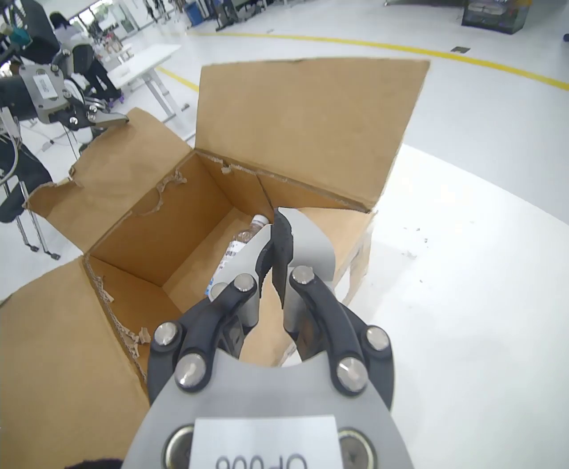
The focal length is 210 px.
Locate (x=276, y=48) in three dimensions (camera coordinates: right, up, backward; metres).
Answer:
(0.053, 2.322, -2.615)

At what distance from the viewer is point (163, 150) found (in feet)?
1.123

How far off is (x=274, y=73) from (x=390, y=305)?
32.5 centimetres

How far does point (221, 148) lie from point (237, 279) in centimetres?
27.1

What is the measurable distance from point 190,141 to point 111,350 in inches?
82.59

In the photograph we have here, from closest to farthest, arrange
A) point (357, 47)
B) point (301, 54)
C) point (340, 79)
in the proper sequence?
1. point (340, 79)
2. point (357, 47)
3. point (301, 54)

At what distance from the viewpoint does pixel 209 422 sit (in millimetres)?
47

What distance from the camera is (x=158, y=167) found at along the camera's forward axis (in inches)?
13.25

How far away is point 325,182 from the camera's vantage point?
0.220m

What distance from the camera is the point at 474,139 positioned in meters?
1.059

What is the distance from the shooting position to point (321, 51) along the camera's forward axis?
217.7 centimetres

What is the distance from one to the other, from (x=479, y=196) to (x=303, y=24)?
384.2 centimetres

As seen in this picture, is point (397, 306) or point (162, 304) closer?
point (397, 306)

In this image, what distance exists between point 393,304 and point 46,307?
0.419 m

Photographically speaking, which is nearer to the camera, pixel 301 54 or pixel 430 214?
pixel 430 214

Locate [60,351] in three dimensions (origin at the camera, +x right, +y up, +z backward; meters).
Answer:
(-0.203, -0.116, -0.192)

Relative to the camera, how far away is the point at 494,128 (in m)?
1.053

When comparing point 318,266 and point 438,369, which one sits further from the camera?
point 438,369

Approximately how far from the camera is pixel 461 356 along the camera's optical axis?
229mm

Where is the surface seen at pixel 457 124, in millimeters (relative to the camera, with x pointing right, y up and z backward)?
(1080, 617, -1147)

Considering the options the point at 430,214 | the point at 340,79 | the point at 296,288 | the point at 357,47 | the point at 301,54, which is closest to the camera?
the point at 296,288

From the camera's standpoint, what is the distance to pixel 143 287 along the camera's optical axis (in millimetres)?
353

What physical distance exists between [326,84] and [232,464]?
259 millimetres
